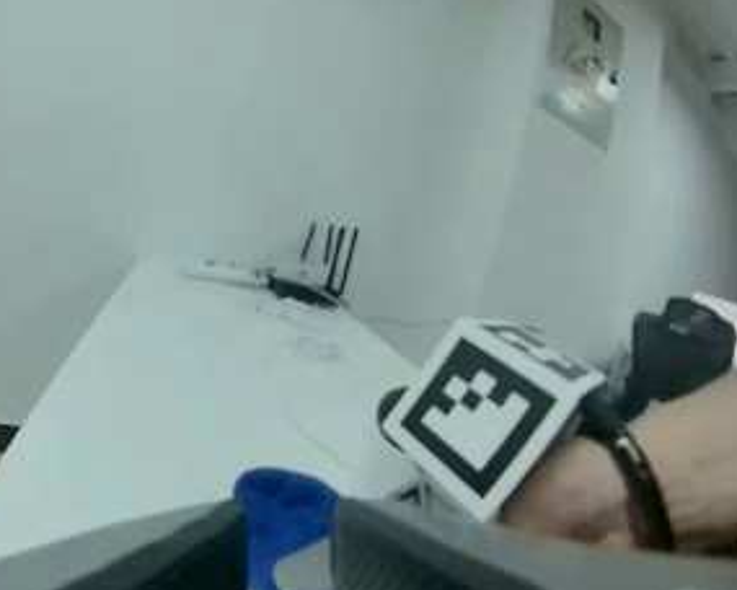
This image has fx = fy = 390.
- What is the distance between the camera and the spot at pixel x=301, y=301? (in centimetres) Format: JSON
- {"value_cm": 100.6}
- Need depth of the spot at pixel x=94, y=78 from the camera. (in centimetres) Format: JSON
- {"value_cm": 80.7}
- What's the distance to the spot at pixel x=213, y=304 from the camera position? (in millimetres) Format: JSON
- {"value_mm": 786}
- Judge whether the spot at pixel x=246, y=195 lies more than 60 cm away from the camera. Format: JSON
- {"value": true}
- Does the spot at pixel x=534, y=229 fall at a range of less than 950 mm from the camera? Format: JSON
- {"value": false}
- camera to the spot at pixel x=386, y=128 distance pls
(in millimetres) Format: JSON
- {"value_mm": 1248}
